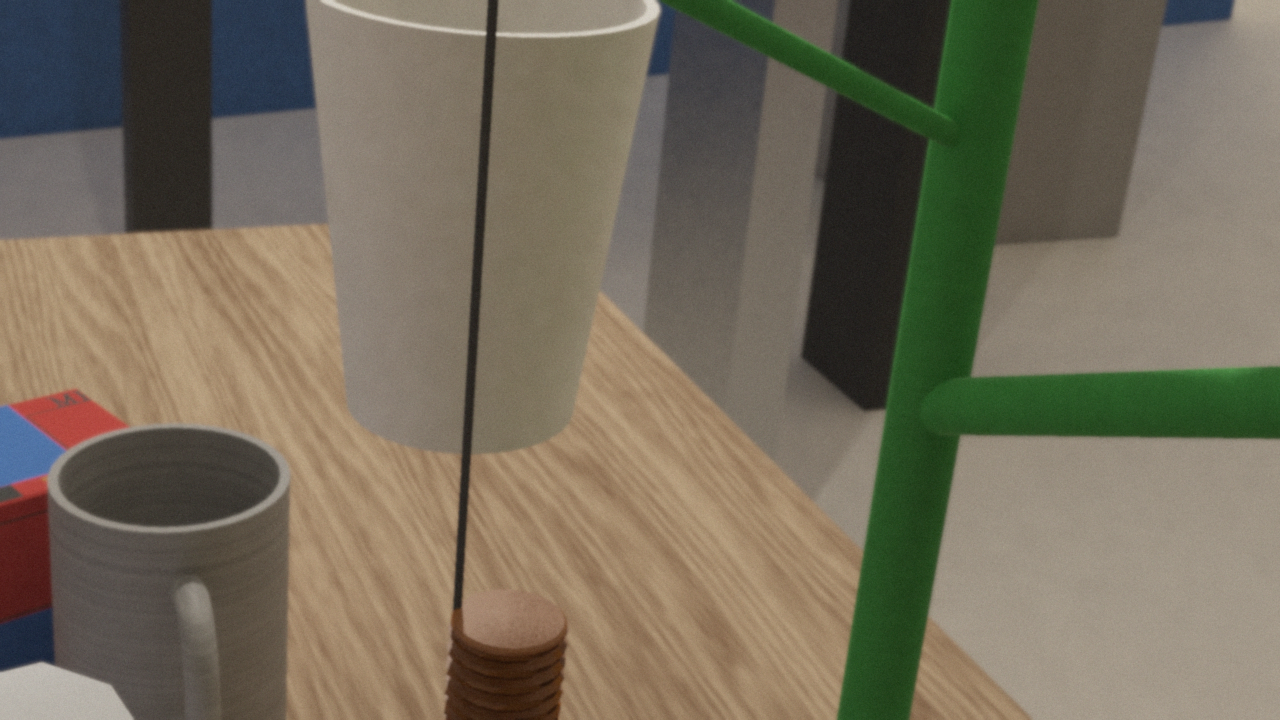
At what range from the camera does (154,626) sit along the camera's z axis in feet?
1.737

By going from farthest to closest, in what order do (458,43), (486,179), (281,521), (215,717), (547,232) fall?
(281,521)
(215,717)
(547,232)
(458,43)
(486,179)

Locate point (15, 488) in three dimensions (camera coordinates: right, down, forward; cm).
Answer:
(-20.1, 4.1, 58.0)

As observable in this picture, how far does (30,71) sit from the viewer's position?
10.467 feet

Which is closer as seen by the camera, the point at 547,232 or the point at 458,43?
the point at 458,43

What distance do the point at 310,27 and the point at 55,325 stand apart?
514mm

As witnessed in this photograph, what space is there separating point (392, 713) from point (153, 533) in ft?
0.452

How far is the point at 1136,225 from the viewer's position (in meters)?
3.347

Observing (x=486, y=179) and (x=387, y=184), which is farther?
(x=387, y=184)

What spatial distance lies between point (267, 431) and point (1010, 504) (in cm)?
157.7

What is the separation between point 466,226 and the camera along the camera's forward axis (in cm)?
42.5

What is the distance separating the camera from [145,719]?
0.542 meters

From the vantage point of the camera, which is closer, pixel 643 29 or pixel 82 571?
pixel 643 29

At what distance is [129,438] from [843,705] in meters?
0.272

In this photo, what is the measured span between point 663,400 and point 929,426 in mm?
509

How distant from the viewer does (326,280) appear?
98.3cm

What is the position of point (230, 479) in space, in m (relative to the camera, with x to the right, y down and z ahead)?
(-0.133, 0.039, 0.584)

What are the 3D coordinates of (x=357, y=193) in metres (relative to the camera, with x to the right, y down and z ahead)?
(-0.068, -0.040, 0.432)

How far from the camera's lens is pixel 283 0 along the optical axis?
3.429 meters

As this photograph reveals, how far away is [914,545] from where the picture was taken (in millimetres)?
385

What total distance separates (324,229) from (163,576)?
0.553 meters

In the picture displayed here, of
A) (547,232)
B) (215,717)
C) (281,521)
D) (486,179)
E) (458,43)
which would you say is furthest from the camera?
(281,521)

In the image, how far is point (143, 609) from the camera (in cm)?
52.7
